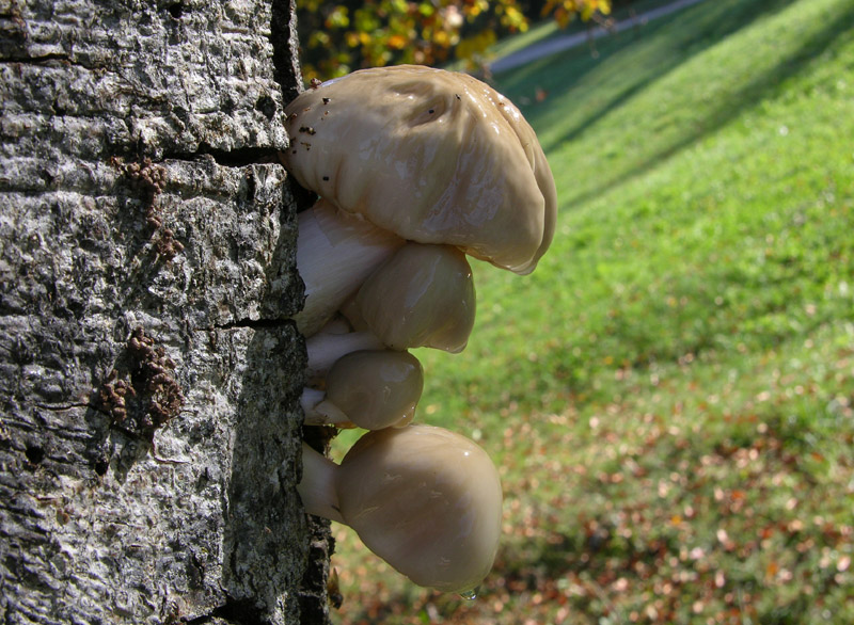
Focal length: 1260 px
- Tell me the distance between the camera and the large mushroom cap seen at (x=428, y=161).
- About 299 mm
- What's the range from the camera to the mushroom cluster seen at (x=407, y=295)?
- About 308 mm
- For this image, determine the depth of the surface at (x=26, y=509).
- About 261 mm
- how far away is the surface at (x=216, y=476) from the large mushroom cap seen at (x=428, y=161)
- About 90 mm
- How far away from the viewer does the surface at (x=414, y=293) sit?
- About 308 mm
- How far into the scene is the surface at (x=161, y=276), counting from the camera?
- About 281 mm
